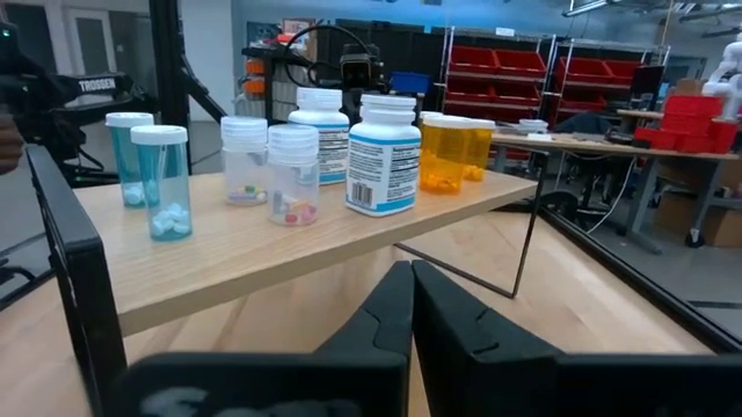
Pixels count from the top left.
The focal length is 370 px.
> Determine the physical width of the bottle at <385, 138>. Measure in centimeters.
The bottle at <385, 138>: about 4.9 cm.
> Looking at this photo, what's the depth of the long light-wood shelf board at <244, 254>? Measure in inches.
The depth is 7.7 in.
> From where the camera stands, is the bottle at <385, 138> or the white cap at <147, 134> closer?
Closer: the white cap
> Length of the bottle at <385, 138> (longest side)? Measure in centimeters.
That's around 8.1 cm.
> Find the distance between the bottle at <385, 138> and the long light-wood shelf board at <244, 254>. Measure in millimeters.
Roughly 116 mm.
